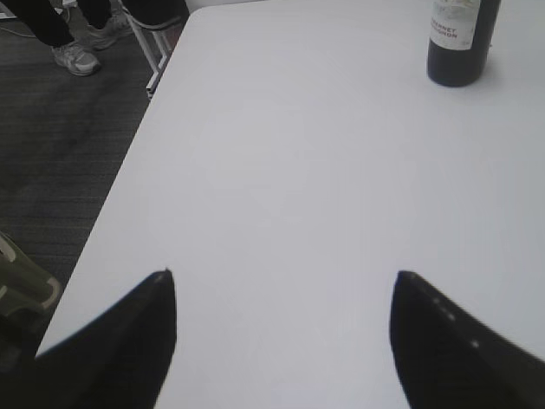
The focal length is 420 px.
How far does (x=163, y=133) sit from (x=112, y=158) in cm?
104.1

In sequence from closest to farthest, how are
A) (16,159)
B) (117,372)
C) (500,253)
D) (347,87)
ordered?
(117,372) → (500,253) → (347,87) → (16,159)

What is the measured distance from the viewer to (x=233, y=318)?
0.996 ft

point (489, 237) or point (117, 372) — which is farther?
point (489, 237)

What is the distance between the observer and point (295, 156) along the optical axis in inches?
15.11

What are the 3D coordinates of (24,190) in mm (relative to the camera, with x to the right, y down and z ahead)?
(-773, -45, 1341)

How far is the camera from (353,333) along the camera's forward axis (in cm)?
28.6

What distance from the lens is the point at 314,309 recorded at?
299mm

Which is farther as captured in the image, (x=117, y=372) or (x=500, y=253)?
(x=500, y=253)

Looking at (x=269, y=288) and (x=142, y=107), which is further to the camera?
(x=142, y=107)

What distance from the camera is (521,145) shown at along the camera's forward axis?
0.356 metres

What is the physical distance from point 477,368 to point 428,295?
2.8 cm

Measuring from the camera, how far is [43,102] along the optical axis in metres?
1.603

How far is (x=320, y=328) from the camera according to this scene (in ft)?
0.954

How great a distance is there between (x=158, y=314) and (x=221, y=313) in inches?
8.28

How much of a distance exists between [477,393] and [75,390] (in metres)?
0.066

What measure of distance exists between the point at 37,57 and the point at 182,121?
67.70 inches

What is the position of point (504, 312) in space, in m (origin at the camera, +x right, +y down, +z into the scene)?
(0.150, 0.070, 0.280)

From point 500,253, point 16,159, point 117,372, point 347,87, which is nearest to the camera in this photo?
point 117,372

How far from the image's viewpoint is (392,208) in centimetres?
33.8

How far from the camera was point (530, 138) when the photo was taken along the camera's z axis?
358mm

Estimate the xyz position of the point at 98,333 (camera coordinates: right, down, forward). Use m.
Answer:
(-0.034, 0.025, 0.085)

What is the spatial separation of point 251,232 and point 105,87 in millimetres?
1497
